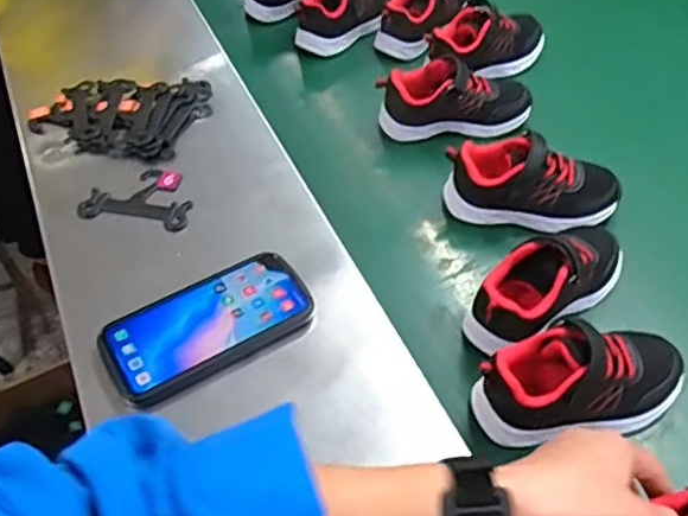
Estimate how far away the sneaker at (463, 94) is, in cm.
74.1
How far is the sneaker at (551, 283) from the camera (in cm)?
58.5
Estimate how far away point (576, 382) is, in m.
0.486
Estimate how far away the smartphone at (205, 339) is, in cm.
56.1
